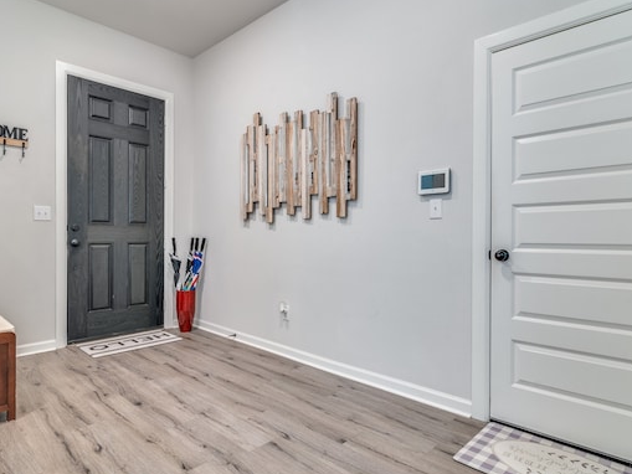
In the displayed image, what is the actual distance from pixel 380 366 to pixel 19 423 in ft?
6.59

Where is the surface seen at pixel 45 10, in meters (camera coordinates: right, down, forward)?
(-2.21, -1.85, 3.19)

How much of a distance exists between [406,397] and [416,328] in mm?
424

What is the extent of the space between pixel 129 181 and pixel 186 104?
3.41 feet

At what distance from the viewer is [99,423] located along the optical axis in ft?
6.53

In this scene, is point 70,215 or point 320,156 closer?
point 320,156

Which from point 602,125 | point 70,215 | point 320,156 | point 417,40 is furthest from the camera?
point 70,215

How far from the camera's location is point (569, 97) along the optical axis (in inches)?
72.5

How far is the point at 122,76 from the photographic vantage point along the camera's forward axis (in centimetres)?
363

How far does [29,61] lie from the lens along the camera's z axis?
311 centimetres

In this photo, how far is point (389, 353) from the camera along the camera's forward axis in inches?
96.8

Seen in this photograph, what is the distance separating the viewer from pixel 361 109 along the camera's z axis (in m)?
2.58

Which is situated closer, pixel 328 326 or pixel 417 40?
pixel 417 40

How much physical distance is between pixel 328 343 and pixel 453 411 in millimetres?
966

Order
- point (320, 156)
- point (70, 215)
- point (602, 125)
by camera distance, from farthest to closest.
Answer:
point (70, 215) > point (320, 156) > point (602, 125)

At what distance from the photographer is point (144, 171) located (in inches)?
149

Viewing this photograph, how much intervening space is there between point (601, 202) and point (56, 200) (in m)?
3.75

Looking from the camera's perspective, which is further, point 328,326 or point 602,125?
point 328,326

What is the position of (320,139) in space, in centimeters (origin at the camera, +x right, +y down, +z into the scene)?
(3, -69, 279)

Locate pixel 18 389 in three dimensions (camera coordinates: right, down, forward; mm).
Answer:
(-1859, 949, 2418)

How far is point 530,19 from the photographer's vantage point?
76.0 inches

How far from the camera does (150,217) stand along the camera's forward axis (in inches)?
150

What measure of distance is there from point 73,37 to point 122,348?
8.76ft
